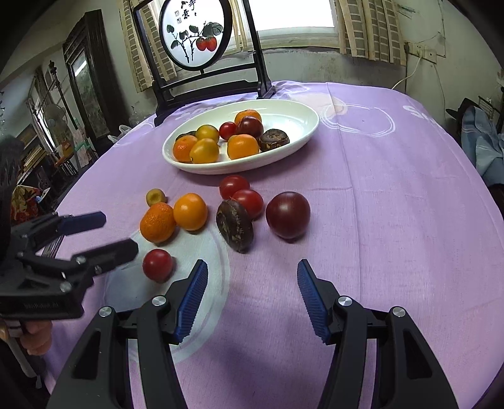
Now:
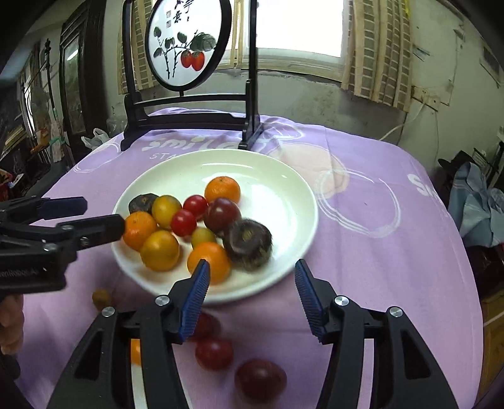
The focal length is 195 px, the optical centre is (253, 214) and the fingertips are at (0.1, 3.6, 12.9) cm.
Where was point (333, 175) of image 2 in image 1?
[334, 106]
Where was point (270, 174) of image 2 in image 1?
[282, 109]
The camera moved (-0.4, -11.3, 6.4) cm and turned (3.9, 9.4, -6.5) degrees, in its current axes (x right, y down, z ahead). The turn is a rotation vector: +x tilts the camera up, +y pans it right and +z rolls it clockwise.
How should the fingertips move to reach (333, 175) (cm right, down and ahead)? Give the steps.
In image 1: (334, 106)
Lens distortion: too large to triangulate
Depth by eye ≈ 30.2 cm
Right of the camera ≈ 13.5 cm
Down from the camera ≈ -6.5 cm
Offset = (right, down, depth) − fingertips = (13.5, -6.5, 30.2) − (0.1, 3.6, 12.9) = (13.4, -10.1, 17.3) cm
Is that point where the fingertips would close? no
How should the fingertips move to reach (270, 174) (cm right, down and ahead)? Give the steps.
In image 1: (282, 109)
Lens distortion: too large to triangulate
Depth by eye ≈ 28.8 cm
Right of the camera = (x − centre x) × depth / focal length = (270 − 253) × 28.8 / 195 = 2.5 cm
Down from the camera = (y − centre y) × depth / focal length = (174 − 214) × 28.8 / 195 = -5.9 cm
Offset = (right, down, depth) − fingertips = (2.5, -5.9, 28.8) − (0.1, 3.6, 12.9) = (2.4, -9.5, 15.9) cm
Is that point where the fingertips would close? no
